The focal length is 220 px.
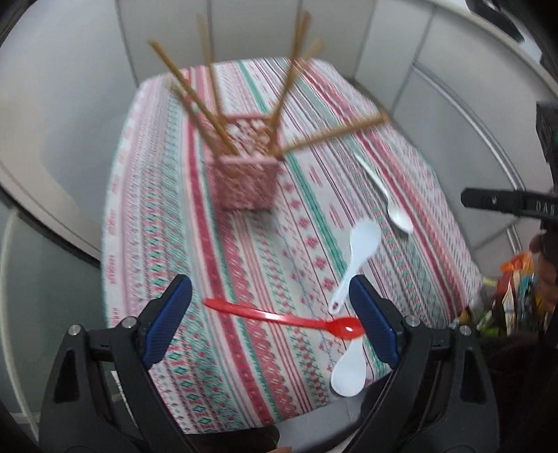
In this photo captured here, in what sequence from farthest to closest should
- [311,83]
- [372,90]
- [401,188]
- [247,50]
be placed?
[372,90], [247,50], [311,83], [401,188]

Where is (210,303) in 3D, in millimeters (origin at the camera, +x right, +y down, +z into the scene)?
(-62, 87, 208)

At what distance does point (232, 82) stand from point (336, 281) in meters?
0.46

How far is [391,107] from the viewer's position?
81.2 cm

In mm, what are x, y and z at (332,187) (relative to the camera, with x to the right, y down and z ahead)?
(90, -48, 295)

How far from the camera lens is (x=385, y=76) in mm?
756

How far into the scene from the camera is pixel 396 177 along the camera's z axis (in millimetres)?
317

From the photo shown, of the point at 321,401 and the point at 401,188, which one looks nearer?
the point at 321,401

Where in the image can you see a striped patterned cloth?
[167, 244]

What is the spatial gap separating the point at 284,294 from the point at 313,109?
0.35m

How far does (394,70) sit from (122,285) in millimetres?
1180

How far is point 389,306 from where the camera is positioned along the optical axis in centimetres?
7.6

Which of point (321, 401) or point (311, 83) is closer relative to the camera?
point (321, 401)

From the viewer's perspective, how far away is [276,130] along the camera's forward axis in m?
0.21

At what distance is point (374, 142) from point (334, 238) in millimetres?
226

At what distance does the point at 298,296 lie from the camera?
0.22 meters

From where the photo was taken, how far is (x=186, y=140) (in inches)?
12.45

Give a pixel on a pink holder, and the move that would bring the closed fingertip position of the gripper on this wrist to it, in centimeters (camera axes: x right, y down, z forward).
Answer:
(243, 181), offset (-2.5, -7.4, 7.9)

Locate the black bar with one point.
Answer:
[509,203]

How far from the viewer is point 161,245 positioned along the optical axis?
0.23 metres
